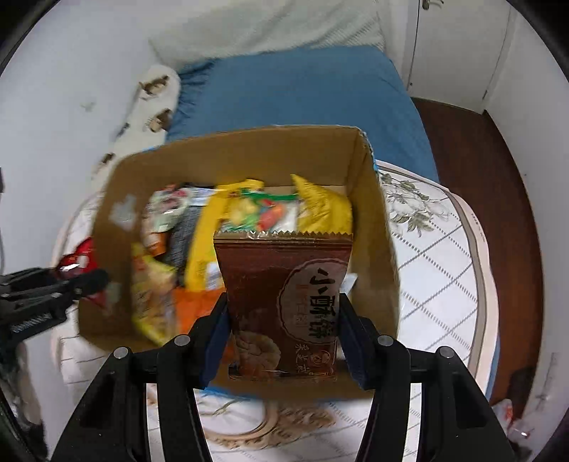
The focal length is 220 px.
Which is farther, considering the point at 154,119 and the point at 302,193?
the point at 154,119

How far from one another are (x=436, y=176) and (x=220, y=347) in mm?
837

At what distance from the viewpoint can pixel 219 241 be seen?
92 mm

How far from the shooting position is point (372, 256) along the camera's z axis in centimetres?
19.8

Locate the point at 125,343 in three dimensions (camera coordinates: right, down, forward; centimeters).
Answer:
(-21.4, 13.9, 21.7)

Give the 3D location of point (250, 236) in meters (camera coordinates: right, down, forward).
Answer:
(-0.014, -0.002, 0.092)

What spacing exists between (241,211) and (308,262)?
0.161m

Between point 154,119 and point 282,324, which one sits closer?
point 282,324

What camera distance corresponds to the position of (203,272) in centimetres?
24.4

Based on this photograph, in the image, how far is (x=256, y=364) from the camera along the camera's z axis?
0.354 ft

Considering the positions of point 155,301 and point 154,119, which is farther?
point 154,119

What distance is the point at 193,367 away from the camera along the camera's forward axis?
63 millimetres

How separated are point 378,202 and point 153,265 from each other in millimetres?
260

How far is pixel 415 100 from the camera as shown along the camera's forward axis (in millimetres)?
1213

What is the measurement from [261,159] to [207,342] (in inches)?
8.82

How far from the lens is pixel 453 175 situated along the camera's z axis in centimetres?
100.7

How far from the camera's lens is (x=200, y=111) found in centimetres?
90.0

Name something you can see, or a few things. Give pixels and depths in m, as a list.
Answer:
- brown snack pouch (284, 302): 0.098 m
